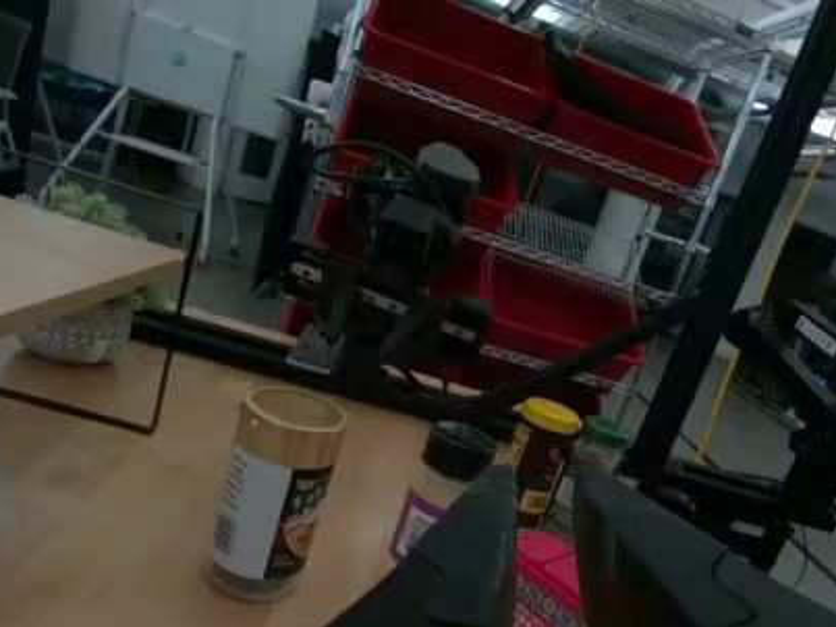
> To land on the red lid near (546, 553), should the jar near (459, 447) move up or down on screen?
Down
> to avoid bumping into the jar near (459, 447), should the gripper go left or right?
Right
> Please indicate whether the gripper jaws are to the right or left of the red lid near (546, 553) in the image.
Left
